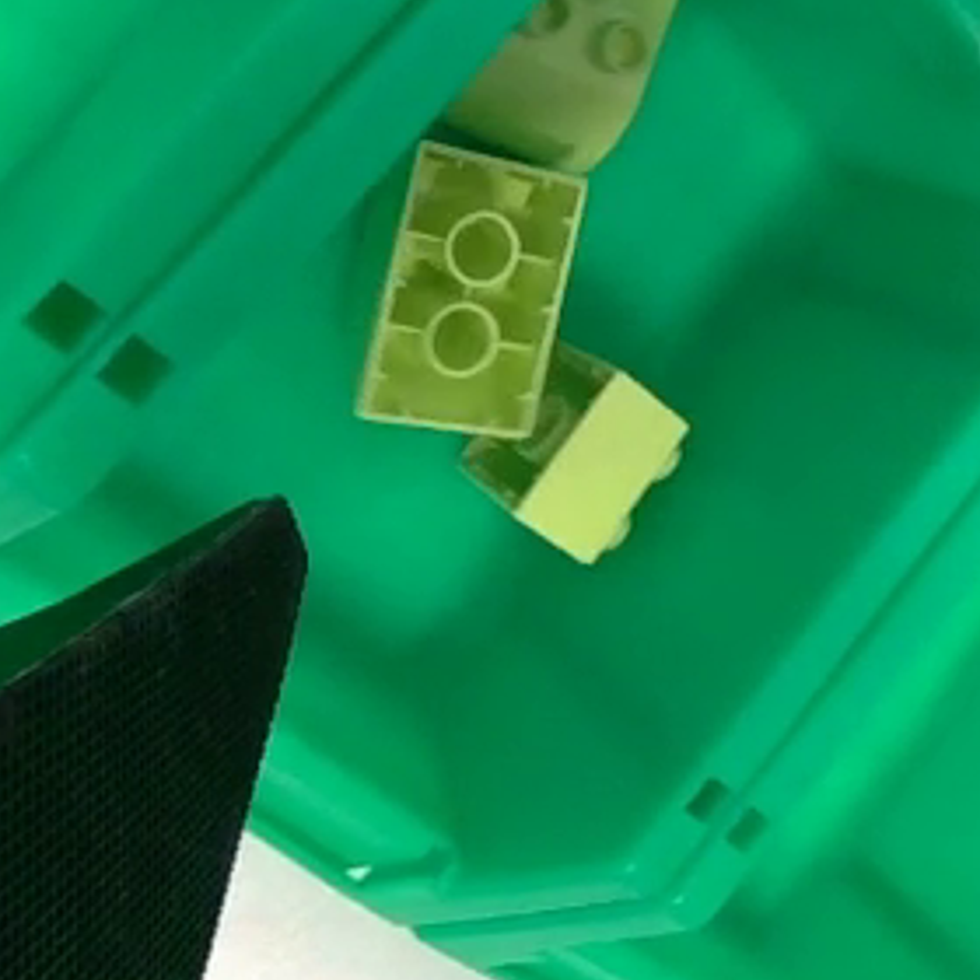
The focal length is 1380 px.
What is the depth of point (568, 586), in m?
0.267
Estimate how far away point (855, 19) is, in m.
0.227
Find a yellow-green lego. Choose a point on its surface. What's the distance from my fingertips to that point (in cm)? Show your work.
Where the fingertips would meet: pixel (640, 525), depth ≈ 14.9 cm
Yellow-green lego: pixel (484, 232), depth ≈ 23.2 cm
Forward = object depth - fingertip depth = 23.2 - 14.9 = 8.3 cm
Right of the fingertips ≈ -3.0 cm
Down from the fingertips ≈ -4.0 cm
Straight-line distance = sqrt(forward^2 + right^2 + down^2) = sqrt(8.3^2 + (-3.0)^2 + (-4.0)^2) = 9.7 cm
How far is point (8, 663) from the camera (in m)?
0.097
